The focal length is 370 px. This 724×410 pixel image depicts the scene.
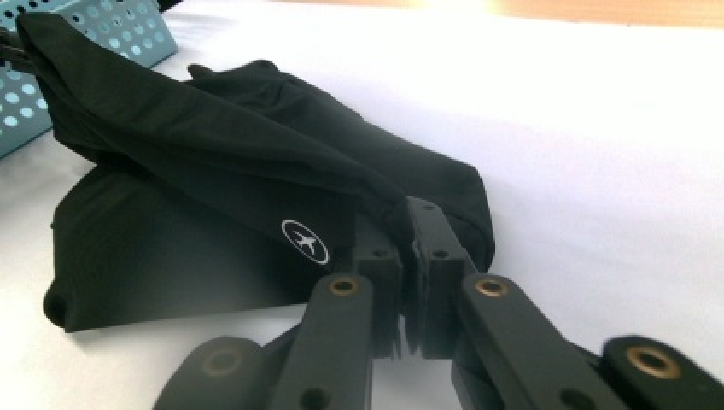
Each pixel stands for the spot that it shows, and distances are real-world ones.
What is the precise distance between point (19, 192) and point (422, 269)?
1.216 feet

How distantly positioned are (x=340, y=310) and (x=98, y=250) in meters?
0.213

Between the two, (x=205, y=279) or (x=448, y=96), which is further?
(x=448, y=96)

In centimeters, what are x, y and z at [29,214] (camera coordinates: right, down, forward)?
(-25.2, 0.8, 28.0)

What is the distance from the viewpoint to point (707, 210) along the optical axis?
0.541ft

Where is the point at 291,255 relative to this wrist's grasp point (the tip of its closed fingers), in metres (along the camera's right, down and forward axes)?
(-0.046, 0.020, 0.082)

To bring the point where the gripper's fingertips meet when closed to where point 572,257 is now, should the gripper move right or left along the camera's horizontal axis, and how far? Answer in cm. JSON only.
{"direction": "right", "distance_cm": 8.6}

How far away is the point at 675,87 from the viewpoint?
21.9 cm

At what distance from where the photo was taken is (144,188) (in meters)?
0.240

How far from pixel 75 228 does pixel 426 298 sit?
238 mm

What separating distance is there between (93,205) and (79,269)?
0.050 meters

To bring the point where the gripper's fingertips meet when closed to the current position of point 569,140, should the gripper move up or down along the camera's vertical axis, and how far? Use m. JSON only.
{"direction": "up", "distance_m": 0.043}

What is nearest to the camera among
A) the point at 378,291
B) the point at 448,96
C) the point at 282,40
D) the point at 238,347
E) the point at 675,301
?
the point at 238,347

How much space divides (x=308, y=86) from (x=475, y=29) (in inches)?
6.08

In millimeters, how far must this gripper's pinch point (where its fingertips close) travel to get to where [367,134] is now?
128

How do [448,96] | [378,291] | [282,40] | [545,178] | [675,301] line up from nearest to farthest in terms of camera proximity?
[378,291] < [675,301] < [545,178] < [448,96] < [282,40]

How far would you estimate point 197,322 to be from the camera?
18.6 centimetres

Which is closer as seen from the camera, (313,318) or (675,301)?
(313,318)

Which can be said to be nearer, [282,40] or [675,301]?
[675,301]

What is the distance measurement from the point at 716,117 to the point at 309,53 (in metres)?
0.302

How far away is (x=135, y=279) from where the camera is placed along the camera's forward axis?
0.678 feet

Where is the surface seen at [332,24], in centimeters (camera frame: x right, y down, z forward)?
(-3.1, -18.8, 38.7)

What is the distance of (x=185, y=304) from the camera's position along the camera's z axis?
19.4 centimetres

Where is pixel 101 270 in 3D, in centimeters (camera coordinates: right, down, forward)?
(-14.6, 3.7, 20.8)

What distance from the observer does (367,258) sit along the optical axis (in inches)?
3.17

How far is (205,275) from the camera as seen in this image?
202mm

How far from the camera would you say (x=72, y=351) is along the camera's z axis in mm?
191
